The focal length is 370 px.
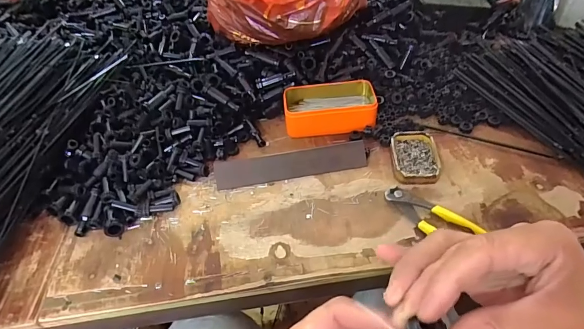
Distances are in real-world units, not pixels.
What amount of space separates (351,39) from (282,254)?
415 mm

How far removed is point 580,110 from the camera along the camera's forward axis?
50.7 centimetres

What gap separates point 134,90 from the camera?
1.907 feet

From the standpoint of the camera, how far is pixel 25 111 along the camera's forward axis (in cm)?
52.8

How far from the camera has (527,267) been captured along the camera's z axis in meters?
0.189

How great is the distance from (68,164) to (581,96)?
740 millimetres

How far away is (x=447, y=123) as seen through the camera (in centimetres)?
57.6

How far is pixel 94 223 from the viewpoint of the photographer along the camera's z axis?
48.3 centimetres

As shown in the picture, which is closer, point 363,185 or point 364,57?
point 363,185

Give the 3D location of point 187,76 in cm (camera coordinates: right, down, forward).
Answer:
(-18.0, -15.2, 64.0)

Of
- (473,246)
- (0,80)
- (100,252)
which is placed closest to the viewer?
(473,246)

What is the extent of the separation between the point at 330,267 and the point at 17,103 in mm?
495

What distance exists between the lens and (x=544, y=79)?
554 millimetres

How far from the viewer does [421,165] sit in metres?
0.519

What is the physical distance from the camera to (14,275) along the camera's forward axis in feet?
1.477

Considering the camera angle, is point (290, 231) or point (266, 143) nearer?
point (290, 231)

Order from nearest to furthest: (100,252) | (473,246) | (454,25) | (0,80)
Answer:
(473,246), (100,252), (0,80), (454,25)

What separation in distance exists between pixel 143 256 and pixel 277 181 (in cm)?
19.9

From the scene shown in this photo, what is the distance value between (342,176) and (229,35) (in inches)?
12.92

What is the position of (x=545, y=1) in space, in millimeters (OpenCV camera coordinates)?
(468, -299, 681)

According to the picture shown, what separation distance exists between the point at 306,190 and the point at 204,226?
14.6cm

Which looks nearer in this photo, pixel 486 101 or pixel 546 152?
pixel 546 152

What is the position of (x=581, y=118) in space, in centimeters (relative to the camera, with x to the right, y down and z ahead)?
(39.2, -6.2, 50.0)
